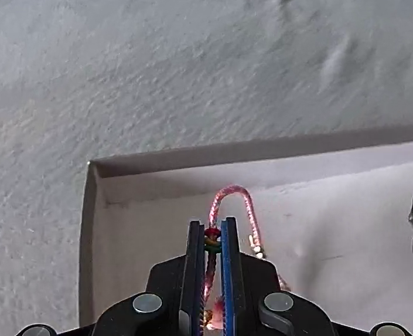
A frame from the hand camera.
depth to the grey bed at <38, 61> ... 29.6 cm.
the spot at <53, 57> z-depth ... 30.2 cm.
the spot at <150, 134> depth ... 24.9 cm.
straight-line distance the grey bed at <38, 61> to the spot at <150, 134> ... 14.5 cm.
